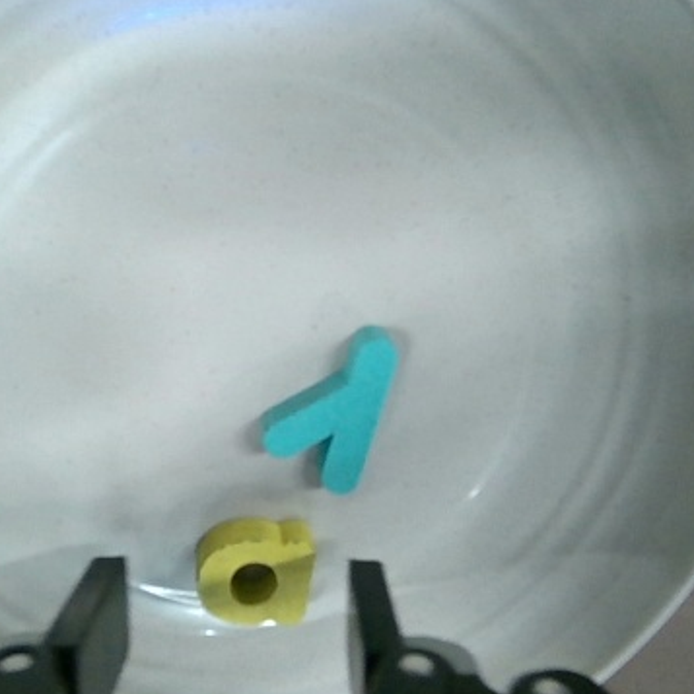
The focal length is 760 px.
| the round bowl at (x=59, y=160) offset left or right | Left by 1.2 inches |
